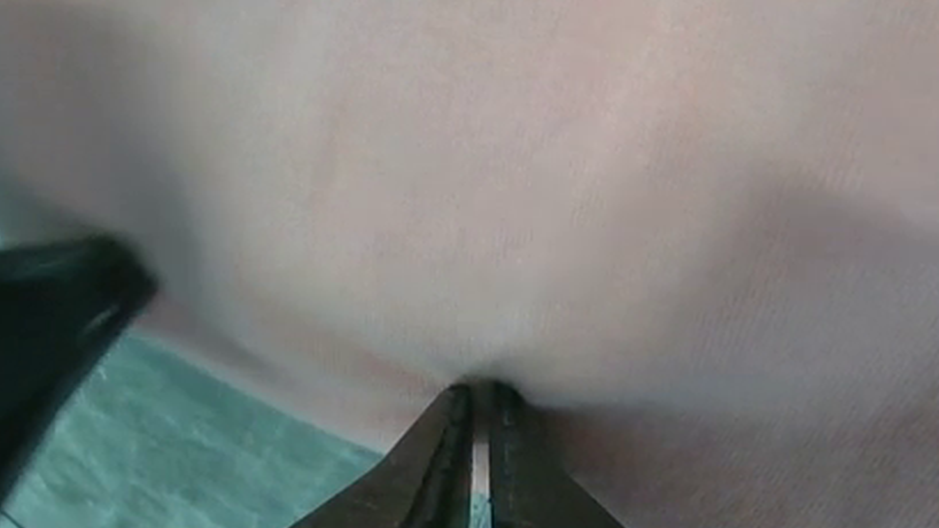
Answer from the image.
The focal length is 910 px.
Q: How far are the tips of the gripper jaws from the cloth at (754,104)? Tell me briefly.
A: 7.3 centimeters from the fingertips.
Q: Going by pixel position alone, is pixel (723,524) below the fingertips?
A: Yes.
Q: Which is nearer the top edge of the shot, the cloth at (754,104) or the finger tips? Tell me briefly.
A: The cloth at (754,104) is nearer the top of the shot than the finger tips.
